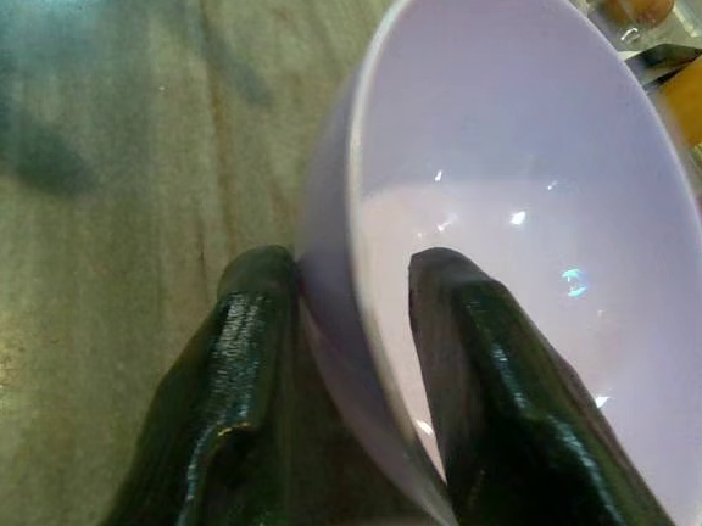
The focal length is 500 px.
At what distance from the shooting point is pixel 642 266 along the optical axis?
0.177 meters

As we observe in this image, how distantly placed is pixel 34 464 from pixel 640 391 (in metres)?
0.168

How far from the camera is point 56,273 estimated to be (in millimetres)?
107

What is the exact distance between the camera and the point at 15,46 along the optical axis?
4.85 inches

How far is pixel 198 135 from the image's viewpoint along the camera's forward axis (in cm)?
14.0

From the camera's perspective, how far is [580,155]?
17.6cm

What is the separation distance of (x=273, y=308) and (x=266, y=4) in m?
0.155

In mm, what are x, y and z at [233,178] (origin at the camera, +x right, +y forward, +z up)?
(-33, 141, 24)

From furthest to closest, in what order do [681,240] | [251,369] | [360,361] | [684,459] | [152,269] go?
1. [681,240]
2. [684,459]
3. [152,269]
4. [360,361]
5. [251,369]

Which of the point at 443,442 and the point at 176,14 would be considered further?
the point at 176,14

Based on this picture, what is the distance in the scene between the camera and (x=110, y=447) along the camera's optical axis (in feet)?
0.323

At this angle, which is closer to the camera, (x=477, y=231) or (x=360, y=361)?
(x=360, y=361)

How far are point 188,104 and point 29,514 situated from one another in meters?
0.106

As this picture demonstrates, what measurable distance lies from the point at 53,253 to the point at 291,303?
64 millimetres

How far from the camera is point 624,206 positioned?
0.179m

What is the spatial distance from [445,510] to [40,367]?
0.080 metres

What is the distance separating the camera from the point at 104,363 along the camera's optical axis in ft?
0.341

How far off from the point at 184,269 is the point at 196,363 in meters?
0.063

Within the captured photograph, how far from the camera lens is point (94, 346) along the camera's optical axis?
0.342 feet

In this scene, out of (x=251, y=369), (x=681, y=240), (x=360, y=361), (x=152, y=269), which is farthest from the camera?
(x=681, y=240)

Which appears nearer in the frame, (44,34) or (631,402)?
(44,34)

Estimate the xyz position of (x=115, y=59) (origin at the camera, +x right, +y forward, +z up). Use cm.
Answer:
(-6.6, 13.7, 5.7)

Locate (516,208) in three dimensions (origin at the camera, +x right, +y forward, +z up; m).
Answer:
(0.062, 0.186, 0.020)
